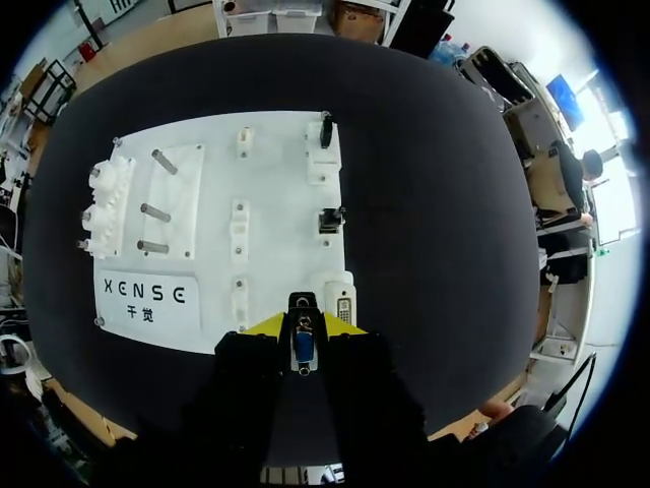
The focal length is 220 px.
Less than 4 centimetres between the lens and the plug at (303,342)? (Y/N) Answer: N.
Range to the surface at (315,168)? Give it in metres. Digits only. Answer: 0.188
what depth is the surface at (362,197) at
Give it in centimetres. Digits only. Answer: 21.6
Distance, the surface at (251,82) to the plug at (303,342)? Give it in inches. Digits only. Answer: 11.6
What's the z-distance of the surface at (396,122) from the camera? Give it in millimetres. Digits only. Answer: 240
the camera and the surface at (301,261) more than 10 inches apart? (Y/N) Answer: N.
